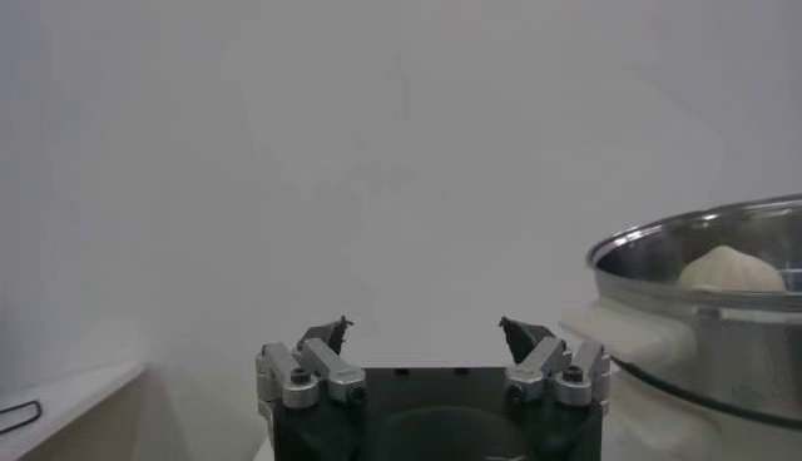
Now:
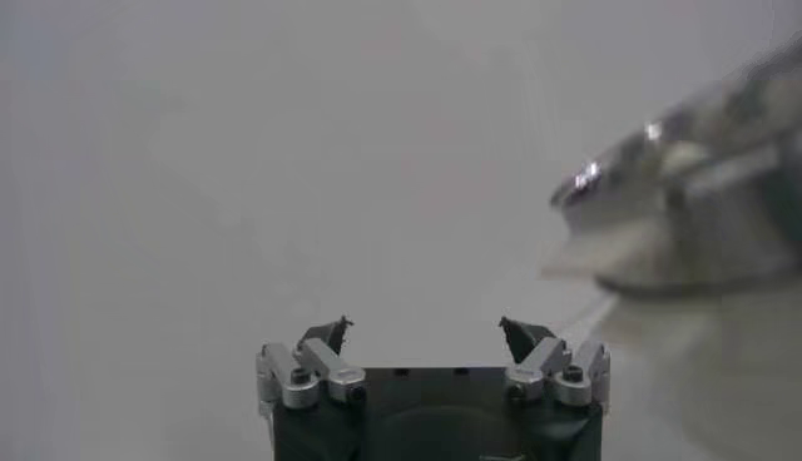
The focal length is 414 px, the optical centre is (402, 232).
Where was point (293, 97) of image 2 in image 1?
[373, 58]
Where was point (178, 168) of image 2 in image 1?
[243, 90]
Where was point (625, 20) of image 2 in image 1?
[720, 90]
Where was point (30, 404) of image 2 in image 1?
[49, 262]
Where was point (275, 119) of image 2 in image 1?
[348, 74]
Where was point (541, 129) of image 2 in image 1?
[597, 169]
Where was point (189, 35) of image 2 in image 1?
out of view
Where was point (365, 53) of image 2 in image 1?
[455, 37]
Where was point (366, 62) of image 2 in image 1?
[454, 46]
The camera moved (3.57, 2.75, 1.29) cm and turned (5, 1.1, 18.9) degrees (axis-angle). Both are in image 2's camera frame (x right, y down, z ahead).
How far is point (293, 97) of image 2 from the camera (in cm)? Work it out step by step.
In image 1: (373, 58)
Lens distortion: small
With the camera's turn undone = (373, 58) rotated by (-5, -1.1, -18.9) degrees = (319, 117)
Shift in x = 319 - 293 = 26 px
Pixels from centre = 319 - 402 = -83 px
Depth = (focal length * move right - pixels from centre * move ahead) / shift = (414 * 3.57 - (-83) * 1.29) / 26 = (1477.98 - (-107.07)) / 26 = 1585.05 / 26 = 61.0 cm
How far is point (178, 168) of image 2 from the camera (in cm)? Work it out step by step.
In image 1: (243, 90)
Lens distortion: small
With the camera's turn undone = (243, 90) rotated by (-5, -1.1, -18.9) degrees = (206, 187)
Shift in x = 206 - 178 = 28 px
Pixels from centre = 206 - 402 = -196 px
Depth = (focal length * move right - pixels from centre * move ahead) / shift = (414 * 3.57 - (-196) * 1.29) / 28 = (1477.98 - (-252.84)) / 28 = 1730.82 / 28 = 61.8 cm
